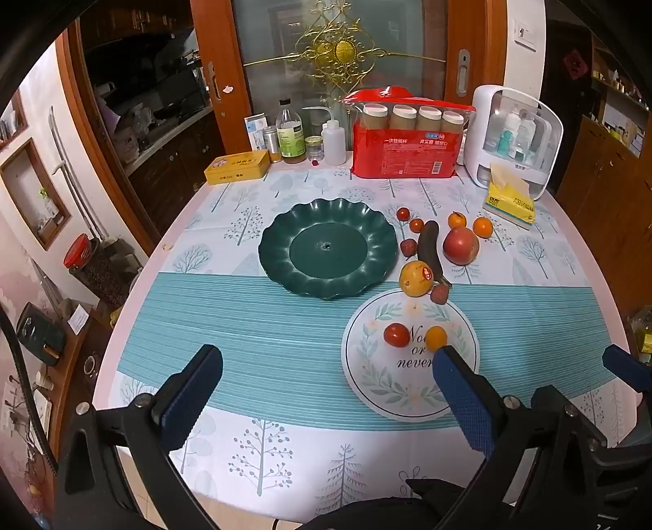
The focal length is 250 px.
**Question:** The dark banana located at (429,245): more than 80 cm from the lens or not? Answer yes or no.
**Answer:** no

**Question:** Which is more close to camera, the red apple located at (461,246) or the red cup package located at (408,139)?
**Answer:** red apple

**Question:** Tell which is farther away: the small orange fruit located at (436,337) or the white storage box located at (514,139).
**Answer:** white storage box

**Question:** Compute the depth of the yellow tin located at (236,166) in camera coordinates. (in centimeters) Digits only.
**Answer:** 62

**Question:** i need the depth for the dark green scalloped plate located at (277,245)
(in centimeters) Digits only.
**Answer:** 45

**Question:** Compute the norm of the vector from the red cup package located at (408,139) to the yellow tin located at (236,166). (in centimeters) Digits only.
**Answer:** 45

